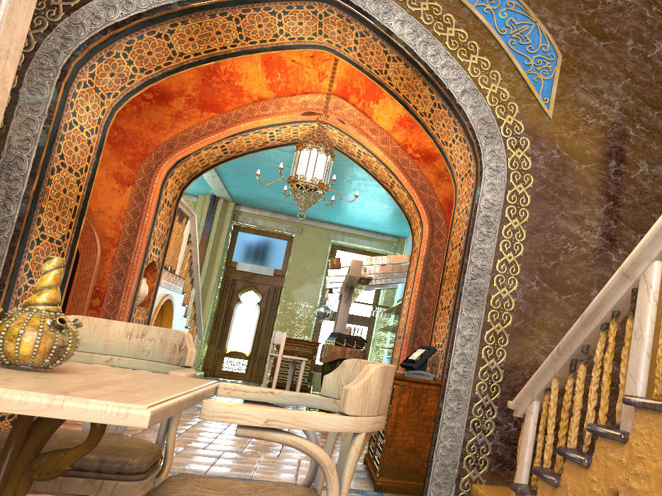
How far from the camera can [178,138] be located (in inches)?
354

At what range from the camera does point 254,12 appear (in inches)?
244

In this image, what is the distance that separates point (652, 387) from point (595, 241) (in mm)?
1559

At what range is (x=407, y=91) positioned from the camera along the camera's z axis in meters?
6.55

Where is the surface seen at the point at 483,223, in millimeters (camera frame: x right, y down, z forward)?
(1396, -238, 5524)

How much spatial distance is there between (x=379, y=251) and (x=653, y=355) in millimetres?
11636

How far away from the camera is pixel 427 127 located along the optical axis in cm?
678

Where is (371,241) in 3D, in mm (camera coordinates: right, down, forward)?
(1092, -166, 16666)

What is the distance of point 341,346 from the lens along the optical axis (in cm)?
984

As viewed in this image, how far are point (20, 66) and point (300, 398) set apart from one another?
4.53 meters

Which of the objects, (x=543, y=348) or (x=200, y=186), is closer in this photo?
(x=543, y=348)

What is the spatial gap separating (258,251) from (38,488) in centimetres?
1437

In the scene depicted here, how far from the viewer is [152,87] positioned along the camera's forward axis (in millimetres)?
9084

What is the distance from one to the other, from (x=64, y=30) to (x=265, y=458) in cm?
421

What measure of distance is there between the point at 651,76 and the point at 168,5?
15.4ft

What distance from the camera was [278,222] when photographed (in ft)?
55.0

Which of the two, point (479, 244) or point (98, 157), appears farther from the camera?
point (98, 157)

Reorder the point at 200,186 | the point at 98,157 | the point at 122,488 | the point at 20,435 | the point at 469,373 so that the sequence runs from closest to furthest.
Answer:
the point at 20,435 → the point at 122,488 → the point at 469,373 → the point at 98,157 → the point at 200,186

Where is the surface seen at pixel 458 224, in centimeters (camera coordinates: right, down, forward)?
(132, -26, 627)

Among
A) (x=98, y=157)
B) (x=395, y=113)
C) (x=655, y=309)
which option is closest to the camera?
(x=655, y=309)

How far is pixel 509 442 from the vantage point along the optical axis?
5319 millimetres

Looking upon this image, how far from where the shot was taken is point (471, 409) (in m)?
5.36

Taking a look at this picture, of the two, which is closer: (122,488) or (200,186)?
(122,488)
